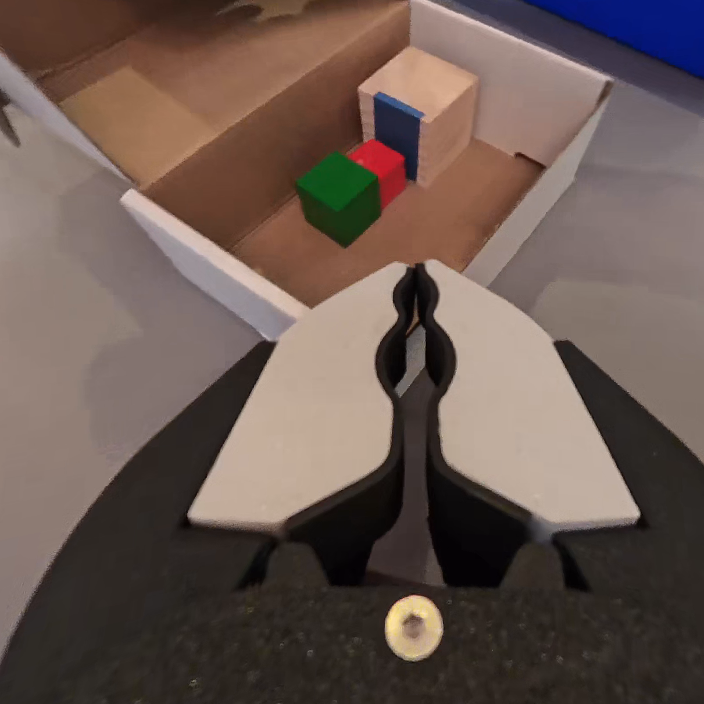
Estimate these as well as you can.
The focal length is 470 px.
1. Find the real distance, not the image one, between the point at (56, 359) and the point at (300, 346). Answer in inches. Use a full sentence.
Taking depth into account, the point at (56, 359) and the point at (300, 346) are 5.9 in apart.
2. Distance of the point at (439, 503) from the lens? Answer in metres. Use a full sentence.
The range from the camera to the point at (439, 503) is 0.075 m.
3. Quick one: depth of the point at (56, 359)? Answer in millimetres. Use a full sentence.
From where the picture was taken, the point at (56, 359) is about 205 mm away.
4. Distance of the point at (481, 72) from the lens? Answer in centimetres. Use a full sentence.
The point at (481, 72) appears at a camera distance of 19.6 cm.
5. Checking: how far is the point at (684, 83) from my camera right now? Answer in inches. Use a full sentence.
The z-distance from the camera to the point at (684, 83) is 9.0 in.
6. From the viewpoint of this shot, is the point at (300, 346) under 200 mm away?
yes
